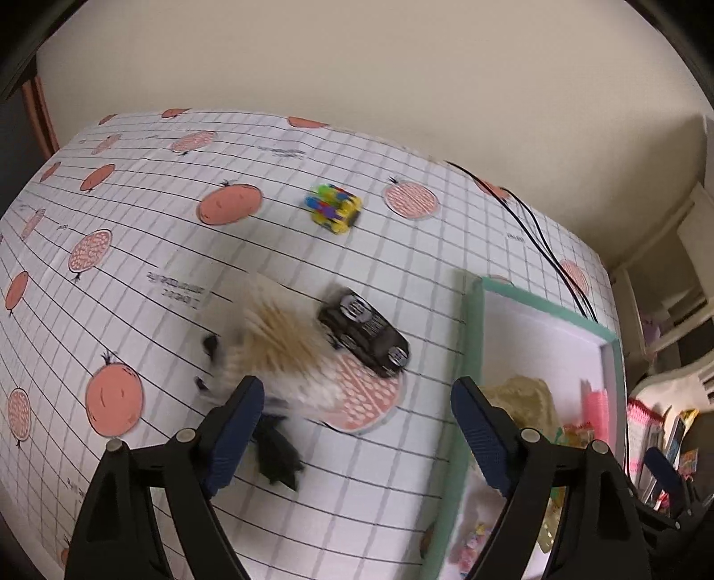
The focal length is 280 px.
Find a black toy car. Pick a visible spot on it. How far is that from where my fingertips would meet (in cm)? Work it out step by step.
Where the fingertips would meet: pixel (354, 379), depth ≈ 13.1 cm
Black toy car: pixel (364, 333), depth ≈ 17.8 cm
Ahead = object depth − fingertip depth = 17.8 − 13.1 = 4.7 cm
Right of the fingertips ≈ 0.6 cm
Down from the fingertips ≈ -1.8 cm
Distance = √(ahead² + right² + down²) = √(4.7² + 0.6² + (-1.8)²) = 5.1 cm
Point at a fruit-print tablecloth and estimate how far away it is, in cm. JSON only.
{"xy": [134, 277], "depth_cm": 19.2}
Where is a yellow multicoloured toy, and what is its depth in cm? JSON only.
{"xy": [334, 209], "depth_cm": 22.1}
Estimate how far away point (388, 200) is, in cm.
28.3
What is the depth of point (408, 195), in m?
0.29
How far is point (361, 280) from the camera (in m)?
0.23
